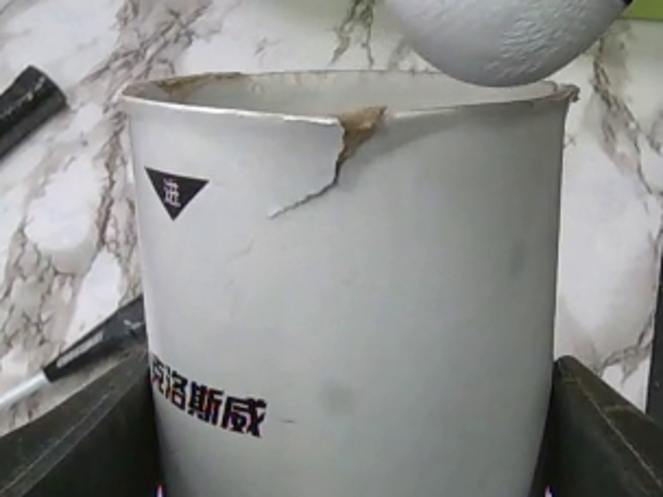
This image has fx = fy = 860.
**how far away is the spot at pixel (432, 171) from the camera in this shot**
10.0 cm

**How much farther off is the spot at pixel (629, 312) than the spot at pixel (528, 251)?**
31.1 cm

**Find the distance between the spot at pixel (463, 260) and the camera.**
10.5 cm

